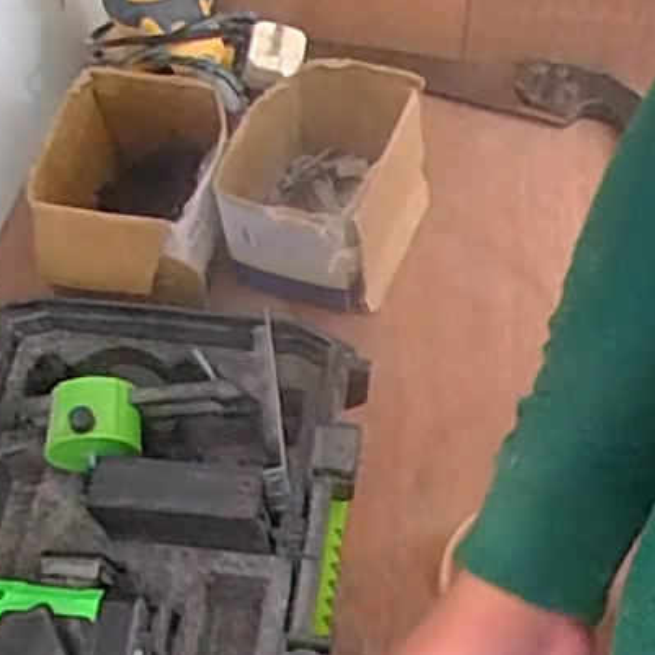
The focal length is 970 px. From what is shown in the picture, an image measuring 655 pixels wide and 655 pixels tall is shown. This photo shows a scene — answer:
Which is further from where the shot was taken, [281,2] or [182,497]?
[281,2]

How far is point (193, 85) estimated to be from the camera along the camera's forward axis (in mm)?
654

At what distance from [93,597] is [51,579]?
4.0cm

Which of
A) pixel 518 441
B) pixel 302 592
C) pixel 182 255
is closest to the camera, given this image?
pixel 518 441

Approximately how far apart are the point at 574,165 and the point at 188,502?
0.412m

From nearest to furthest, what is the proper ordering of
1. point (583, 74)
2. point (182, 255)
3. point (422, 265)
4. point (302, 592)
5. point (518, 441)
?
1. point (518, 441)
2. point (302, 592)
3. point (182, 255)
4. point (422, 265)
5. point (583, 74)

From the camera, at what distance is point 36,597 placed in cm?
49.3

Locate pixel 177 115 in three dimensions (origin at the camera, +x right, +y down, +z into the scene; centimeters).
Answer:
(-10.5, -14.9, 68.5)

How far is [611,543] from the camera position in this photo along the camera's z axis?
0.419 meters

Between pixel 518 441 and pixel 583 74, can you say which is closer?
pixel 518 441

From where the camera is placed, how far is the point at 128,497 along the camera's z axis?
1.670 feet

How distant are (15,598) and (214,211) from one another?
26.3cm

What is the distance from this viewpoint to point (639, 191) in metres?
0.403

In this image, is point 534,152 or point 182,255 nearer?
point 182,255

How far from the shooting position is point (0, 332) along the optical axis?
1.985ft

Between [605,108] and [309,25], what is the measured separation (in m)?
0.247

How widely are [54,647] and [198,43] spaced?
386 millimetres

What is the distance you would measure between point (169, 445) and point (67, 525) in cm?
6.9

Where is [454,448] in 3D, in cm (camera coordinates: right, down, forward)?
(8.3, 7.8, 63.2)

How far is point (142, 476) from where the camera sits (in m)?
0.516

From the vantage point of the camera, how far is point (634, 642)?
0.335m

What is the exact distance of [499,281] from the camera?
0.687 meters

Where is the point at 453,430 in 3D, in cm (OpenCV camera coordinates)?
(8.2, 6.7, 63.7)
